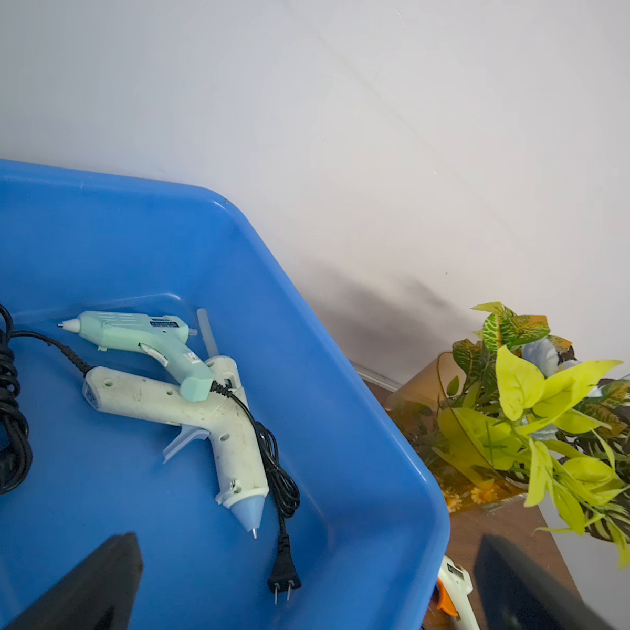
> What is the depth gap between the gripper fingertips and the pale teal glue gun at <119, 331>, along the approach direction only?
Approx. 0.230 m
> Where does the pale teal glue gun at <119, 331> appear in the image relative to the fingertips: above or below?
Above
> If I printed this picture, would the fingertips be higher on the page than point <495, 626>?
Yes
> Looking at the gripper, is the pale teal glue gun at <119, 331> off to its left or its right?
Left
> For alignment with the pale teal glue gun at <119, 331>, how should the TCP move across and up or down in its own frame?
Left 0.166 m; down 0.051 m
